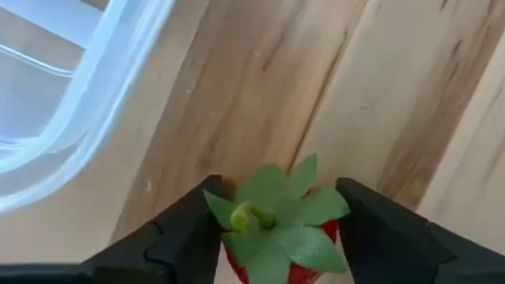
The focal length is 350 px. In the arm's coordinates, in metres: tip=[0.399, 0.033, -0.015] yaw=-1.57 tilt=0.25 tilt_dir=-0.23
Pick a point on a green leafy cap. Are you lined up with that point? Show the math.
Green leafy cap: pixel (279, 229)
Going straight down, the gripper lands at: (286, 196)
Offset right in the picture ≈ -0.005 m
Offset up in the picture ≈ -0.002 m
Picture right, in the arm's axes = (cos(yaw), sin(yaw)) = (cos(-1.57), sin(-1.57)) = (0.001, -1.000)
Picture up, in the arm's axes = (-sin(yaw), cos(yaw)) = (1.000, 0.001)
Move = offset right * picture right + offset up * picture up = -0.005 * (0.001, -1.000) + (-0.002) * (1.000, 0.001) = (-0.002, 0.005) m
New position = tip + move = (0.399, 0.033) + (-0.002, 0.005) = (0.397, 0.038) m
Distance to move = sqrt((-0.002)^2 + 0.005^2) = 0.005 m
Lined up (within 0.02 m)? 0.005 < 0.02, so yes
